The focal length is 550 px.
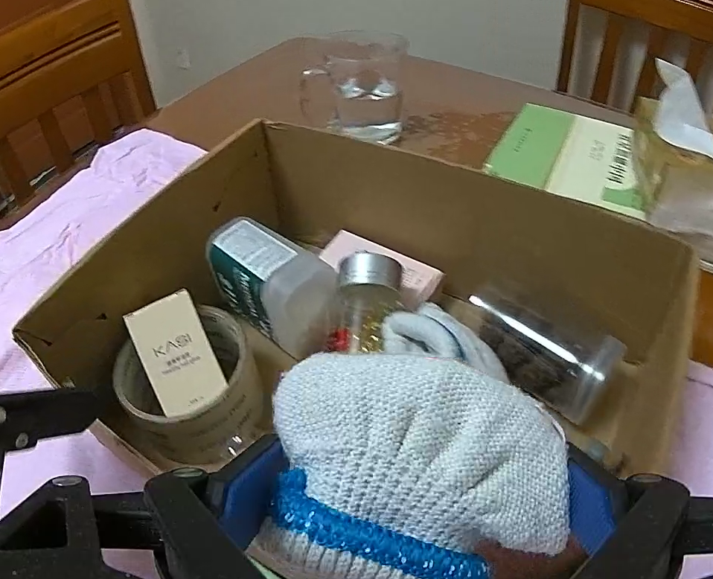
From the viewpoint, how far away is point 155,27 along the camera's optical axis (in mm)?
1796

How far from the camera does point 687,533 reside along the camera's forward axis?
0.074 m

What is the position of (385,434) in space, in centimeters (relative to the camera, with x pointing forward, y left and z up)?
(11.1, -0.6, -3.0)

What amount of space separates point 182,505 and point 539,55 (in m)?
1.215

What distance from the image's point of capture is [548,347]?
283 millimetres

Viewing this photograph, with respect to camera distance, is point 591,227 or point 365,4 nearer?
point 591,227

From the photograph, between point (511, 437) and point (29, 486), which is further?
point (29, 486)

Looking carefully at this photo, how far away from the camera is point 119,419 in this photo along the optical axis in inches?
12.11

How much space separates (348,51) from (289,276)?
0.258m

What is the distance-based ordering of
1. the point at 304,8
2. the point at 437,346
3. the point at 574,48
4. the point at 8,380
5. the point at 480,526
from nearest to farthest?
the point at 480,526, the point at 437,346, the point at 8,380, the point at 574,48, the point at 304,8

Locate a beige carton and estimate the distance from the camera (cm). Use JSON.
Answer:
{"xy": [178, 353], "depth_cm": 29.3}

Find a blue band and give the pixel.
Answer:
(376,540)

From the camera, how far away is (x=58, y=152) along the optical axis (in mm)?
783

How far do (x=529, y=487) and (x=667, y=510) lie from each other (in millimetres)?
35

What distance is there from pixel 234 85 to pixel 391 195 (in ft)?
1.331

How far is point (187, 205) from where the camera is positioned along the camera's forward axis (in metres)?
0.326

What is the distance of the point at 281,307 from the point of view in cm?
30.7

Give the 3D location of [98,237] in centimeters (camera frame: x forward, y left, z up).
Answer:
(45.1, 22.8, 4.7)

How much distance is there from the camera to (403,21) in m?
1.235

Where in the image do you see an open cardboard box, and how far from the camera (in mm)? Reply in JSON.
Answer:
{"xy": [499, 234], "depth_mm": 310}
